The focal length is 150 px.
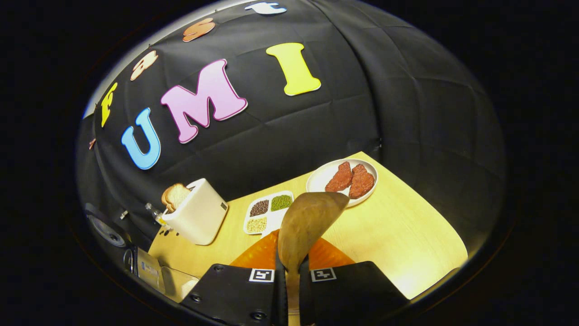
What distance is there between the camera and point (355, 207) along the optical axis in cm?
31.1

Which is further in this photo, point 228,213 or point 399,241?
point 228,213

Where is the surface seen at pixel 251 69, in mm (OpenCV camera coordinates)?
(-168, -474, 474)

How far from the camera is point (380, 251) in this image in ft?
0.603

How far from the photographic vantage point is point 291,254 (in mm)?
80

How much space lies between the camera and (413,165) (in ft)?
1.805

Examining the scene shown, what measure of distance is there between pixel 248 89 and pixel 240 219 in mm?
570

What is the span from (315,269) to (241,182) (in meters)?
0.641

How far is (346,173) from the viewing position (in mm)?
404

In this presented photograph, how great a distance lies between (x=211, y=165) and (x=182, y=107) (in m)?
0.354

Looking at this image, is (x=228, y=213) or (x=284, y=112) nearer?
(x=228, y=213)

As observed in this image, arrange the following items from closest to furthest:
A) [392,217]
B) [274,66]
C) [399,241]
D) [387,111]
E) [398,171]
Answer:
[399,241]
[392,217]
[274,66]
[387,111]
[398,171]

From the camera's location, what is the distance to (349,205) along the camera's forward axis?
0.304 meters

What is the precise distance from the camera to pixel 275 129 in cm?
59.9

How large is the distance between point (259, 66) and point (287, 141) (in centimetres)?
41.8

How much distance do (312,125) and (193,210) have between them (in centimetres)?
59.8

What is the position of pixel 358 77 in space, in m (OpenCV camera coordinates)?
(0.353, -0.525, 0.557)

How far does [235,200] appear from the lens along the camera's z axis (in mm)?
554

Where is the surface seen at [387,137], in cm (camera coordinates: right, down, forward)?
(52.5, -18.1, 64.2)

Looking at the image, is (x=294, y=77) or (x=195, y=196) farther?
(x=294, y=77)

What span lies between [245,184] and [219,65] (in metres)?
0.658

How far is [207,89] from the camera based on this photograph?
47.2 centimetres

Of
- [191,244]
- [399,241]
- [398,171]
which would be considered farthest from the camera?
[398,171]
